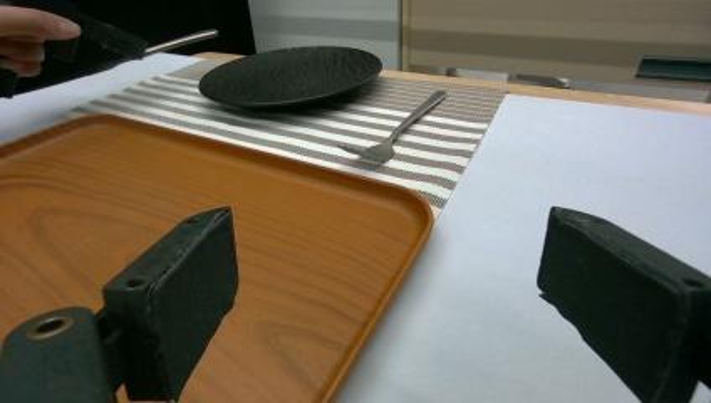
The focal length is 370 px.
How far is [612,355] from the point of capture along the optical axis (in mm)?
76

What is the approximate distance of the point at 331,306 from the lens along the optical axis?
6.89 inches

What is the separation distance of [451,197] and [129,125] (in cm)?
31.3

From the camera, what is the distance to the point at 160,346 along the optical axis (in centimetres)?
6.2

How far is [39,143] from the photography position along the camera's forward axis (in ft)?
1.112

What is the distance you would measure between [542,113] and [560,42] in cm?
109.4

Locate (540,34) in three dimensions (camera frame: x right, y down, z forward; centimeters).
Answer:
(62.4, -55.8, 121.5)

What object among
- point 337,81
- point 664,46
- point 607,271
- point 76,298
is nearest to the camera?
point 607,271

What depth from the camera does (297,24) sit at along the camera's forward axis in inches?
62.20

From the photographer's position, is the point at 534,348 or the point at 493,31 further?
the point at 493,31

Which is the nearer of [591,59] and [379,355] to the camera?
[379,355]

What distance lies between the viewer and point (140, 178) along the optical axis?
282 millimetres

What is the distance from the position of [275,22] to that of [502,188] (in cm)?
164.3

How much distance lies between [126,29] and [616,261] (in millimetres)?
1447

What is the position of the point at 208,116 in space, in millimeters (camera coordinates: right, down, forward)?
(-153, -88, 381)

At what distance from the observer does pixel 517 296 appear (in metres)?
0.175

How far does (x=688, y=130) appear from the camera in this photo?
0.298 meters

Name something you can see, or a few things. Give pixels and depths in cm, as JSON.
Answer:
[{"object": "wooden tray", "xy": [284, 245], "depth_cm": 21.1}, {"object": "fork", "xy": [399, 130], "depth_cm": 32.1}]
